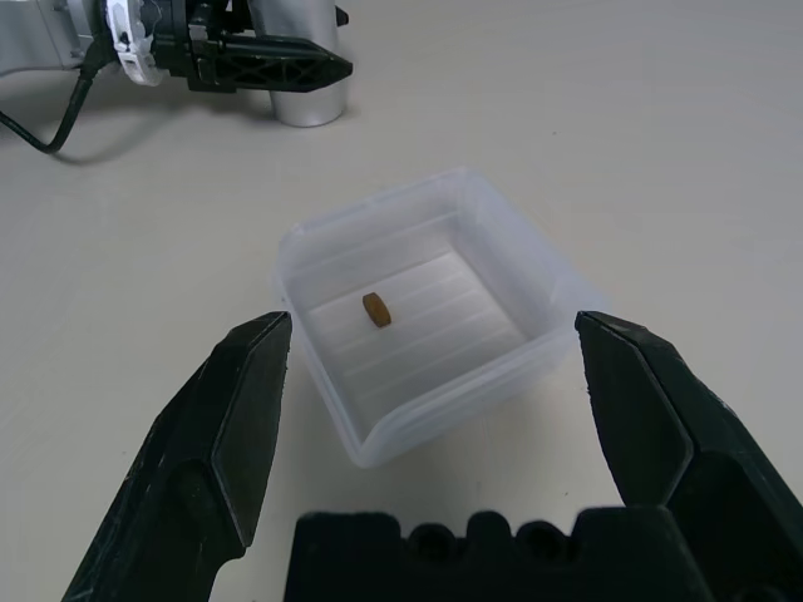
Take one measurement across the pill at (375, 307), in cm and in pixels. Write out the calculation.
Actual span: about 1.7 cm
Endpoints: (367, 293), (386, 326)
Span in the image = sqrt((386 - 367)^2 + (326 - 293)^2) = 38 px
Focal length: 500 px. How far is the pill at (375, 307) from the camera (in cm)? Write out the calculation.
Depth = focal length * actual span / span in the image = 500 * 1.7 / 38 = 22.4 cm
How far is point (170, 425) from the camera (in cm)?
8.3
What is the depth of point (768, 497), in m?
0.07
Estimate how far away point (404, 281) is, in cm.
23.1
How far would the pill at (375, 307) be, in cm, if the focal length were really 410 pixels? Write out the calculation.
Depth = focal length * actual span / span in the image = 410 * 1.7 / 38 = 18.3 cm
